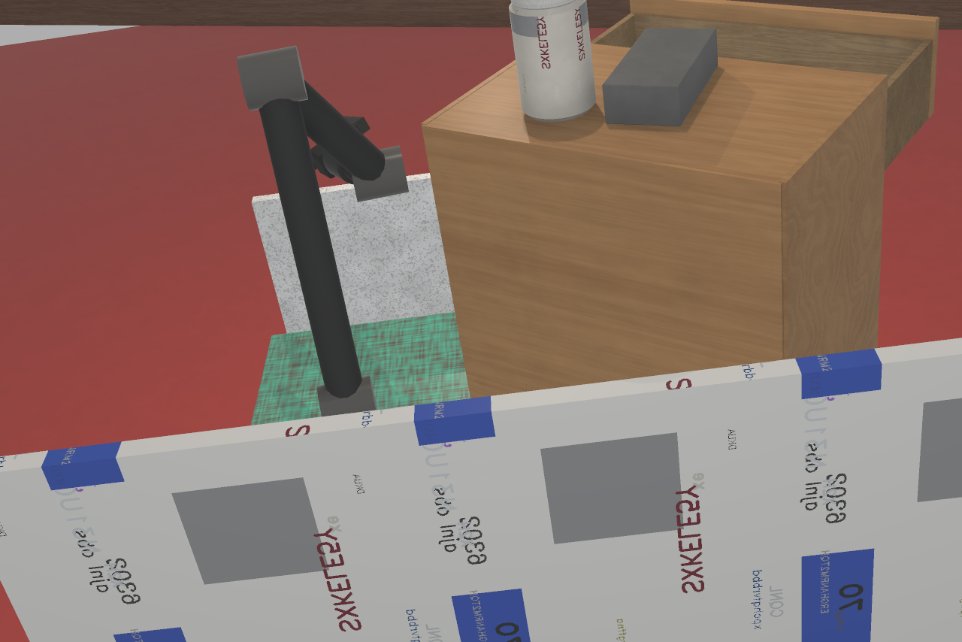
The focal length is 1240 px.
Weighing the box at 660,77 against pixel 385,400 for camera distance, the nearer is the box at 660,77.
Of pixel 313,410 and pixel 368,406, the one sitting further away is pixel 313,410.
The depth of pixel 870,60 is 1.45 meters.
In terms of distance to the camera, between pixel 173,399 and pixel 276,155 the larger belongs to pixel 173,399.
